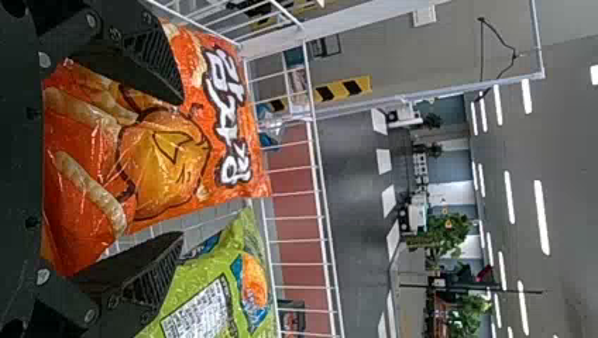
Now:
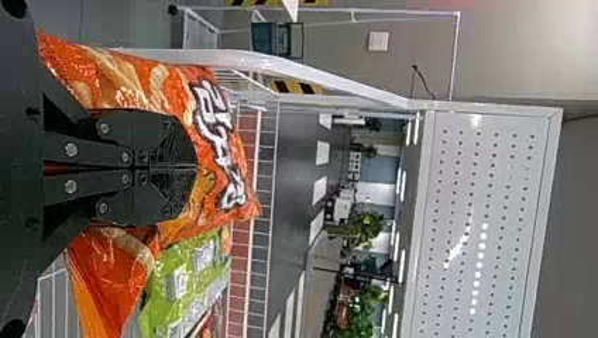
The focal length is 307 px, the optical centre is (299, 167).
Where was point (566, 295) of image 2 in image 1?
out of view
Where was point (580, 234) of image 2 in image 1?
out of view
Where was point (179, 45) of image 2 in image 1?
hidden
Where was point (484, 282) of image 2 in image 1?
out of view
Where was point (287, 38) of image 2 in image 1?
hidden
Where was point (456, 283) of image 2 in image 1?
out of view
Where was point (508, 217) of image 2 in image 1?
out of view
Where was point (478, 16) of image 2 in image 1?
out of view
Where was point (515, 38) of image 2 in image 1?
out of view
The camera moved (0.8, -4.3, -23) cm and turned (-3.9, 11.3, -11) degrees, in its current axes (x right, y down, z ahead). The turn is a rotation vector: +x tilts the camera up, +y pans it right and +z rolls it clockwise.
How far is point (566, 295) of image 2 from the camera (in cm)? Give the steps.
In image 1: out of view, so can't triangulate
Estimated depth ≈ 226.3 cm
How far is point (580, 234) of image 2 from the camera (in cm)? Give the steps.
In image 1: out of view, so can't triangulate
Estimated depth ≈ 216.8 cm
